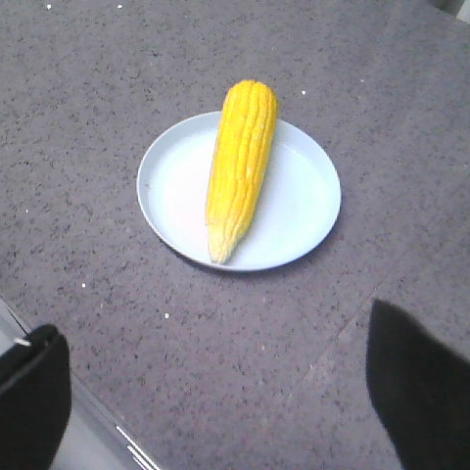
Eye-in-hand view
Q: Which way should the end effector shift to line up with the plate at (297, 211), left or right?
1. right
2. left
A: 1
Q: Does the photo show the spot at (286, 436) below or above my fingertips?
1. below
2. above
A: 1
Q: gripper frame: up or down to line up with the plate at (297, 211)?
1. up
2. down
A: 2
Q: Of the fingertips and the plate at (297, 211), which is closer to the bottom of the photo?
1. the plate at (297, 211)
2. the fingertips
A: 2
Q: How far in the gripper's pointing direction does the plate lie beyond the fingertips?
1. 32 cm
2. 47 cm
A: 1
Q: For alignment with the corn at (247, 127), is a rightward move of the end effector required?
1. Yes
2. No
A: 1
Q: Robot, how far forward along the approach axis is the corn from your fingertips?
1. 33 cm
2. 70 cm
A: 1
